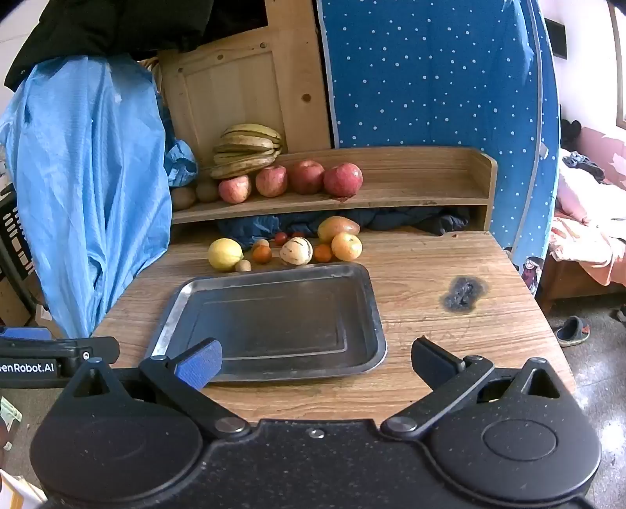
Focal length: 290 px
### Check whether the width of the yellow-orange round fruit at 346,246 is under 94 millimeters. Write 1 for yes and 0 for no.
1

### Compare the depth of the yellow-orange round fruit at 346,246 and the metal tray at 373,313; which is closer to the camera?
The metal tray

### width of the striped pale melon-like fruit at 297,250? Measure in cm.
Approx. 5.1 centimeters

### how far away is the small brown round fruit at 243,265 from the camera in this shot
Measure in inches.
Approx. 18.3 inches

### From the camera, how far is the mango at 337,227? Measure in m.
Approx. 0.482 meters

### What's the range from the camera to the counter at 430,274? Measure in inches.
Approx. 16.4 inches

